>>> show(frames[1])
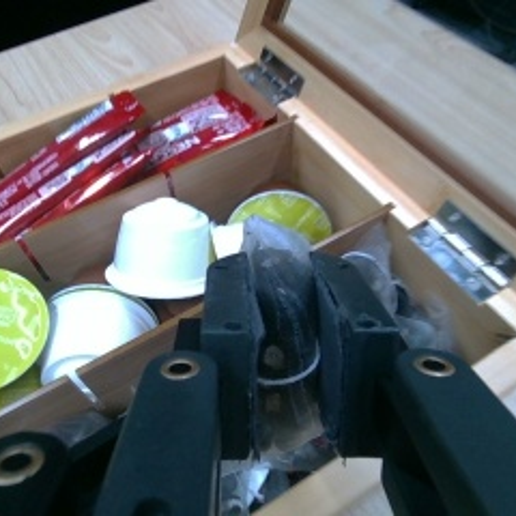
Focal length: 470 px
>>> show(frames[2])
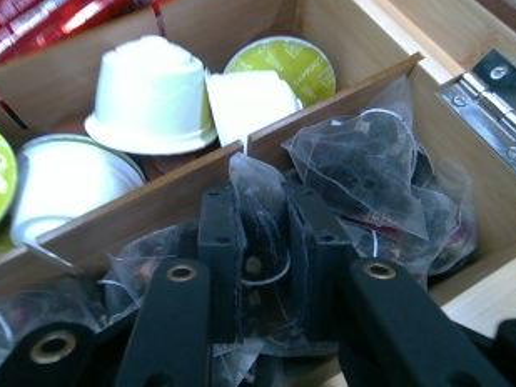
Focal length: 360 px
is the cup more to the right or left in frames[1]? Left
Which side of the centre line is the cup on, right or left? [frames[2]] Left
